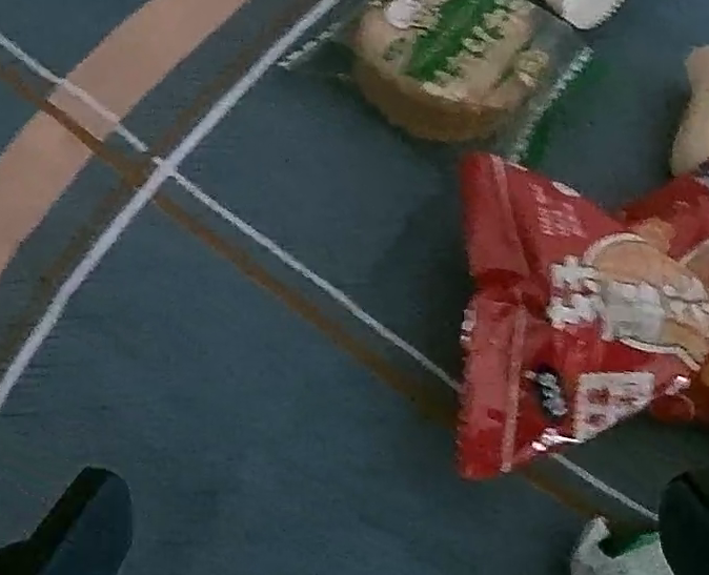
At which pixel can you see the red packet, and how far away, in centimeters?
[607, 315], 12.9 centimeters

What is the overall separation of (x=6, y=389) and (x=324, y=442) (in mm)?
81

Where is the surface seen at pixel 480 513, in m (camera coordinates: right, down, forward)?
(0.030, 0.055, 0.148)

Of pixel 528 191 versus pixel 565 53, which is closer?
pixel 528 191

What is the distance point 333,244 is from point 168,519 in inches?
3.11

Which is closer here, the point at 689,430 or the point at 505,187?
the point at 505,187

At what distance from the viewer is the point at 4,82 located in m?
0.167

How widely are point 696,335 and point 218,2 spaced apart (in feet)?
0.530

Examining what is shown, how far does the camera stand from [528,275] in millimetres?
131

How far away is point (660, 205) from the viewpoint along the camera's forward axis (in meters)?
0.155

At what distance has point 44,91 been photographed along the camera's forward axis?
0.548 feet

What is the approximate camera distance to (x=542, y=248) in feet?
0.427

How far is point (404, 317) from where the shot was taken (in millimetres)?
160

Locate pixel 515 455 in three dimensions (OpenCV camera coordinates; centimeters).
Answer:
(3.4, 3.6, 13.2)

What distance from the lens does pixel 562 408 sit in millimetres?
131

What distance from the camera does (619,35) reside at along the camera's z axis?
0.192 meters

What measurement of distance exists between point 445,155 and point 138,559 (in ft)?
0.429
